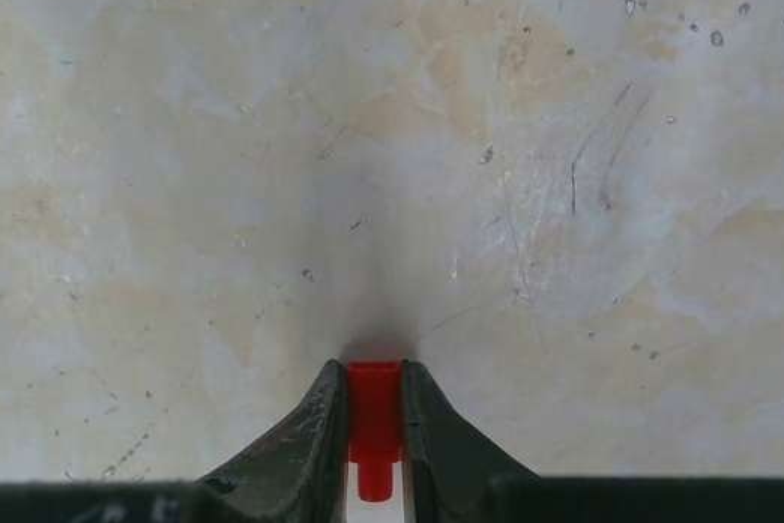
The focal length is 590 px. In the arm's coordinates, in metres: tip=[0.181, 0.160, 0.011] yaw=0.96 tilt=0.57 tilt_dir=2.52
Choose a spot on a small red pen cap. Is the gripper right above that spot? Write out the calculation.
Small red pen cap: at (373, 403)
Spot straight below the gripper: (381, 379)
Error right in the image ≈ -0.002 m
Error up in the image ≈ 0.002 m
Image right, in the arm's axes = (cos(yaw), sin(yaw)) = (cos(0.96), sin(0.96)) = (0.574, 0.819)
Image up, in the arm's axes = (-sin(yaw), cos(yaw)) = (-0.819, 0.574)
Move = error right × image right + error up × image up = -0.002 × (0.574, 0.819) + 0.002 × (-0.819, 0.574) = (-0.003, 0.000) m
Goal = tip + move = (0.181, 0.160) + (-0.003, 0.000) = (0.178, 0.160) m
Length of the move = √((-0.003)² + 0.000²) = 0.003 m
Lined up (within 0.02 m)? 0.003 < 0.02, so yes
